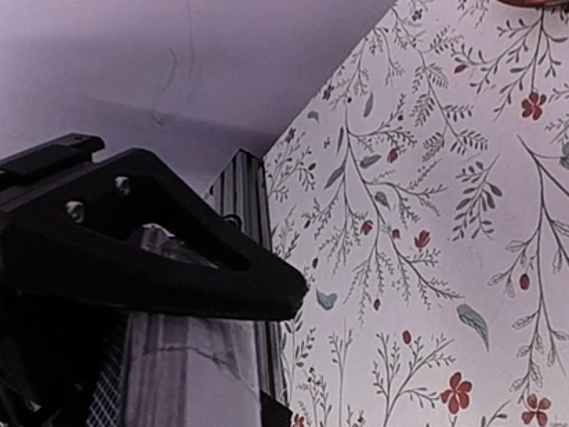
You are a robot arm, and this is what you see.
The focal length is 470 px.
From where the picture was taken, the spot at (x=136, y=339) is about 10.3 cm away.
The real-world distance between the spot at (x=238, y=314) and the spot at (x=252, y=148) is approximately 50.8 cm.
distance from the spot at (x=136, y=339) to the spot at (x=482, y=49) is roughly 29.3 cm
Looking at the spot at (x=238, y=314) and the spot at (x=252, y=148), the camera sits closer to the spot at (x=238, y=314).
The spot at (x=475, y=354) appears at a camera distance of 21.3 cm.
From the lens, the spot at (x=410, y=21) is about 38.5 cm away.
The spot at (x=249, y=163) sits 56.4 cm from the camera.
